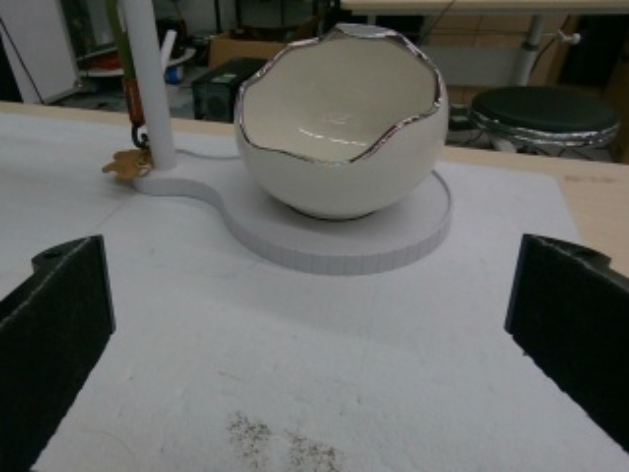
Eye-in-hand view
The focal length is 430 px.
> how far away is the white post near (140,22) from the white egg-shaped bowl near (343,105)
Looks like 15.2 cm.
> Edge to edge, how wide is the white egg-shaped bowl?
About 12.6 cm, judging by the image.
